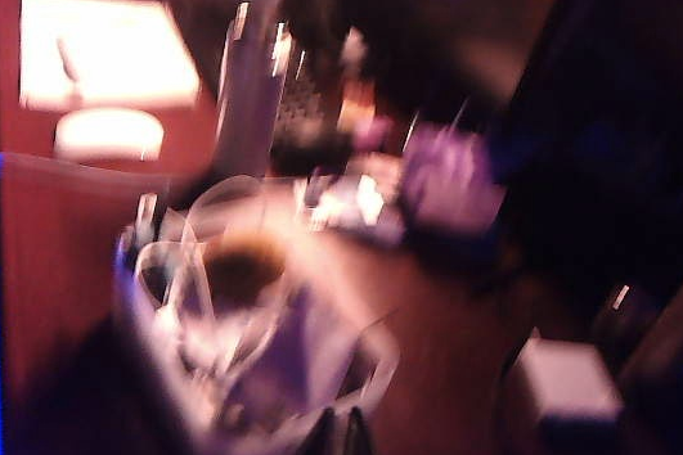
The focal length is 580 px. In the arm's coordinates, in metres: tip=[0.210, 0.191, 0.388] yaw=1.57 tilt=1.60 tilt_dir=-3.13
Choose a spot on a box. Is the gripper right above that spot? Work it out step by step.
Box: pixel (371, 368)
Where the gripper would land: below the image
Offset right in the image: about 0.056 m
Offset up in the image: about 0.248 m
Image right, in the arm's axes = (cos(yaw), sin(yaw)) = (cos(1.57), sin(1.57)) = (0.001, 1.000)
Image up, in the arm's axes = (-sin(yaw), cos(yaw)) = (-1.000, 0.001)
Move = offset right * image right + offset up * image up = 0.056 * (0.001, 1.000) + 0.248 * (-1.000, 0.001) = (-0.248, 0.056) m
Target = tip + move = (0.210, 0.191) + (-0.248, 0.056) = (-0.038, 0.247) m
Length of the move = sqrt((-0.248)^2 + 0.056^2) = 0.254 m
Lined up (within 0.02 m)? 0.254 >= 0.02, so no
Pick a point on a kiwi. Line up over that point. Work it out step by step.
Kiwi: pixel (241, 265)
Where the gripper would land: below the image
Offset right in the image: about -0.060 m
Offset up in the image: about 0.311 m
Image right, in the arm's axes = (cos(yaw), sin(yaw)) = (cos(1.57), sin(1.57)) = (0.001, 1.000)
Image up, in the arm's axes = (-sin(yaw), cos(yaw)) = (-1.000, 0.001)
Move = offset right * image right + offset up * image up = -0.060 * (0.001, 1.000) + 0.311 * (-1.000, 0.001) = (-0.311, -0.060) m
Target = tip + move = (0.210, 0.191) + (-0.311, -0.060) = (-0.101, 0.131) m
Length of the move = sqrt((-0.311)^2 + (-0.060)^2) = 0.317 m
Lined up before moving (within 0.02 m)? 0.317 >= 0.02, so no
